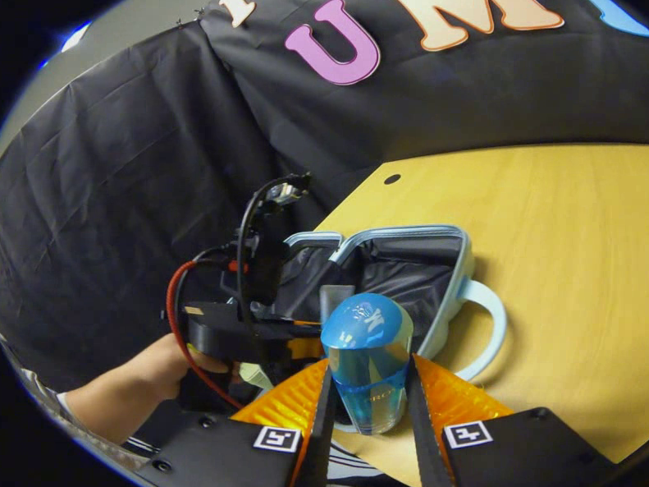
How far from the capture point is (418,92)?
0.561m

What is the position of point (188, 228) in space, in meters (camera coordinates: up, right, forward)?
(0.058, -0.483, 0.840)

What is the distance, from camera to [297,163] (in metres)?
1.100

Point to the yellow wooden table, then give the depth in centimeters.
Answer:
(582, 271), 23.5 centimeters

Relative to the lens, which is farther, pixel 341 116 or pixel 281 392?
pixel 341 116

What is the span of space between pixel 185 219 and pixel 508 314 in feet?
3.079

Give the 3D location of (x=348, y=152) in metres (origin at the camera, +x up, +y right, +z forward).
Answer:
(0.373, 0.076, 0.900)

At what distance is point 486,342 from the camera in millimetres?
266

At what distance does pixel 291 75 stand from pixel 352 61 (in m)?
0.255

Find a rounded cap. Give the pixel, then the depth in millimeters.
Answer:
(366, 349), 96 millimeters

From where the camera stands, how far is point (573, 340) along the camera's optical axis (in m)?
0.190

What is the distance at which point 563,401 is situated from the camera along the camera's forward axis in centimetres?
14.2

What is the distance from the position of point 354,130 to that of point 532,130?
55.5 centimetres

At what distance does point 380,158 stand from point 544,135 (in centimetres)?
53.6

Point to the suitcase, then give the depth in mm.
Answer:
(456, 271), 279 mm

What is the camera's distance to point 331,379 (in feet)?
0.391

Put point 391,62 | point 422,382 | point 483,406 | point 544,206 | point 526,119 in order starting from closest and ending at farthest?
point 483,406 → point 422,382 → point 544,206 → point 526,119 → point 391,62

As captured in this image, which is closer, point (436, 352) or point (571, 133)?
point (436, 352)

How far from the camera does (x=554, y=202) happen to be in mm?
344

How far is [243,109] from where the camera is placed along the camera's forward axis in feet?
3.068
